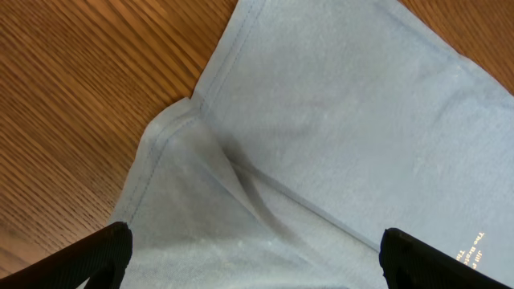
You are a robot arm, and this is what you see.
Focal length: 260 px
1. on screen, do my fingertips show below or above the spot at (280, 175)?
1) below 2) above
1) below
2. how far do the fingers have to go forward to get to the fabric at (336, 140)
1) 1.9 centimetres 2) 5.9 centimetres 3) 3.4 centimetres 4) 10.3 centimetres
4) 10.3 centimetres
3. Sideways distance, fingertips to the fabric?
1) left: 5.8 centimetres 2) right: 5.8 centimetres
2) right: 5.8 centimetres
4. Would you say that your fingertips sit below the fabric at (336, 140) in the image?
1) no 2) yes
2) yes
